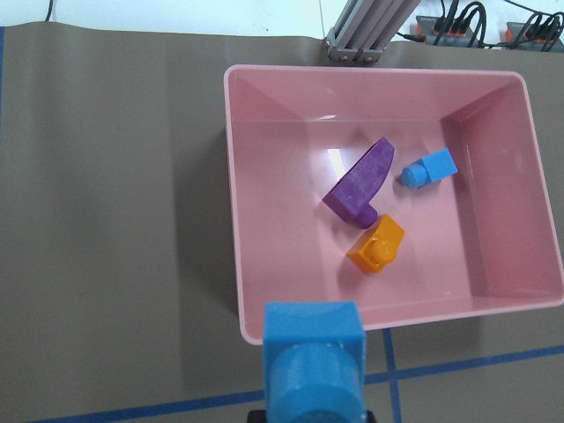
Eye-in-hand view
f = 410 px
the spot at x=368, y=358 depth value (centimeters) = 44.9
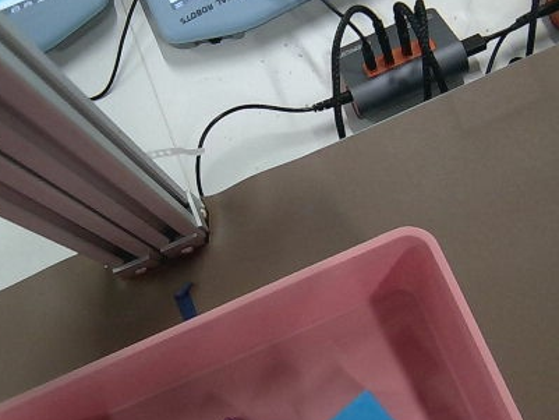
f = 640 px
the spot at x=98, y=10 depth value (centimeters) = 60.1
